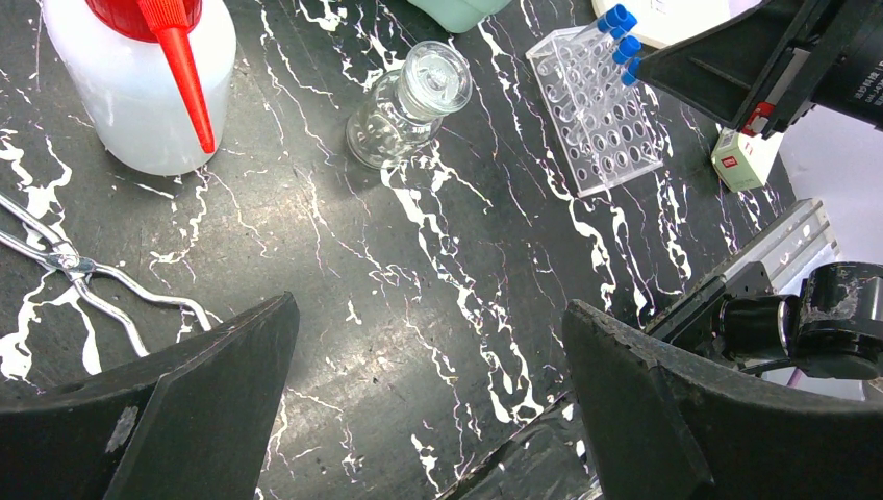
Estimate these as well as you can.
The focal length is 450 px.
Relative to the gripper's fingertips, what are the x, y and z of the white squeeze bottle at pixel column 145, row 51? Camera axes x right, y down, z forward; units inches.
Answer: (-3.6, -3.3, -0.1)
